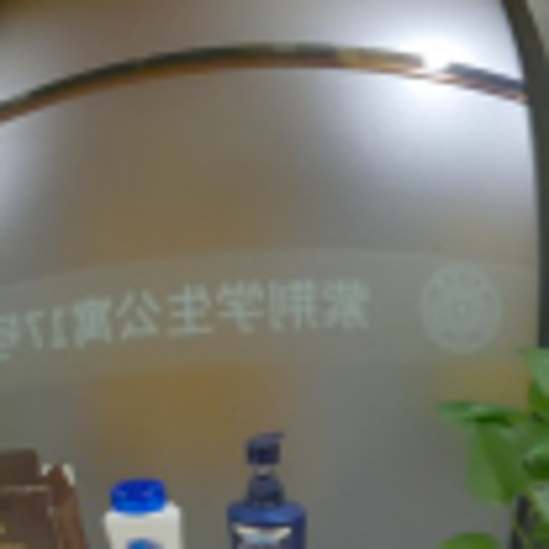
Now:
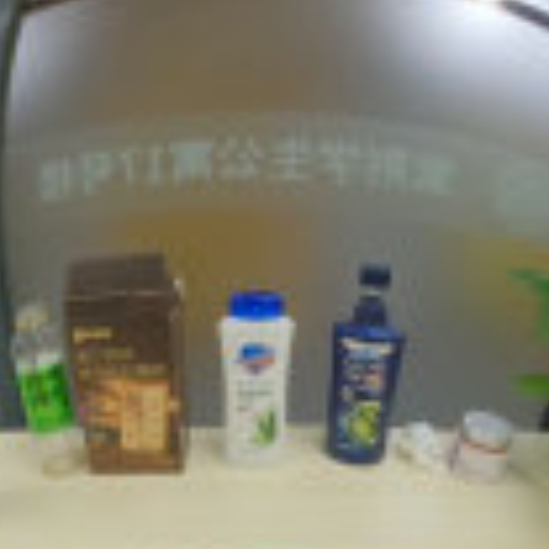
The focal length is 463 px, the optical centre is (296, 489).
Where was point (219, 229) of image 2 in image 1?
[126, 395]
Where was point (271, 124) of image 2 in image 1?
[166, 271]
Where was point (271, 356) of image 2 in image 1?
out of view
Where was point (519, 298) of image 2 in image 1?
[463, 428]
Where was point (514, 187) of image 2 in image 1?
[443, 299]
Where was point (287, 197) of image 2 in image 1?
[190, 354]
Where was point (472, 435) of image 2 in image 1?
out of view
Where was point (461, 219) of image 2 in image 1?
[385, 350]
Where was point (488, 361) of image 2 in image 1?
[435, 503]
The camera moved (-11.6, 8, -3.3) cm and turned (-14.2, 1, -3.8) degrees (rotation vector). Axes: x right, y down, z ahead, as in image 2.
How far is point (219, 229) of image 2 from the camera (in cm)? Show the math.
In image 1: (126, 395)
Lens distortion: too large to triangulate
Estimated depth ≈ 55.8 cm
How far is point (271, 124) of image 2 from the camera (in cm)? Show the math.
In image 1: (166, 271)
Lens distortion: too large to triangulate
Estimated depth ≈ 46.4 cm
